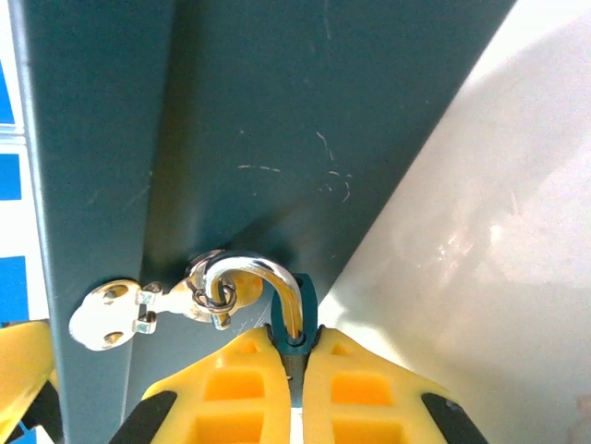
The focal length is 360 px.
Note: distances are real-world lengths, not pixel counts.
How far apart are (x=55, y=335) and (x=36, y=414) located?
0.177 metres

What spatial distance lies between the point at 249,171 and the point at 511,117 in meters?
0.049

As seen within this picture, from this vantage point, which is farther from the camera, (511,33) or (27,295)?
(27,295)

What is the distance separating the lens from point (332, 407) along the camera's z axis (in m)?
0.060

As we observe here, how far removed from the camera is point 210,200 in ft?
0.230

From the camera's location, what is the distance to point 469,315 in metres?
0.075

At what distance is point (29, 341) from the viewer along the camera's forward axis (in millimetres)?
120

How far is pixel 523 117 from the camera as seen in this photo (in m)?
0.064

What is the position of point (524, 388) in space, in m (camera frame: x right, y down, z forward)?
(0.043, 0.031, 0.067)

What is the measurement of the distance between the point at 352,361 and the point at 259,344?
2.1 cm

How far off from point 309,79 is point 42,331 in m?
0.126

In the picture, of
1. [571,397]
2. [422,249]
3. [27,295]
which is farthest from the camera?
[27,295]

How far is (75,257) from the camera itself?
0.217ft

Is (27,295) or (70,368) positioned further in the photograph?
(27,295)

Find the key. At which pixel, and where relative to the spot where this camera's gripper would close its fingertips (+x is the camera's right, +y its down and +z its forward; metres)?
(297,314), offset (0.000, -0.013, -0.013)

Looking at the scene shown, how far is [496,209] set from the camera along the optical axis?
2.73 inches

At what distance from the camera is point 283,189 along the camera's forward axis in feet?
0.249

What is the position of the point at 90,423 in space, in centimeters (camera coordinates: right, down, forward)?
(-6.5, 6.4, 11.5)
